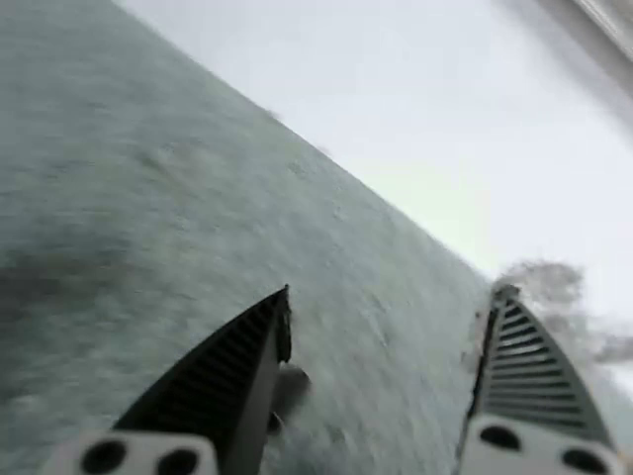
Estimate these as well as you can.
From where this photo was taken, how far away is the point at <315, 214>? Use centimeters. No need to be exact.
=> The depth is 37 cm.
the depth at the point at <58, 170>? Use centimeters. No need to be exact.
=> Its depth is about 24 cm.
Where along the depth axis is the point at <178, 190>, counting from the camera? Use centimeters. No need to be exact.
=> 29 cm.
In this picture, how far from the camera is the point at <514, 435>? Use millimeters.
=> 72 mm.
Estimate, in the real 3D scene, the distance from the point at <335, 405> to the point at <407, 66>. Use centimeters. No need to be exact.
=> It comes to 31 cm.
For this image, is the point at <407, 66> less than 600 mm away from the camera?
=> Yes
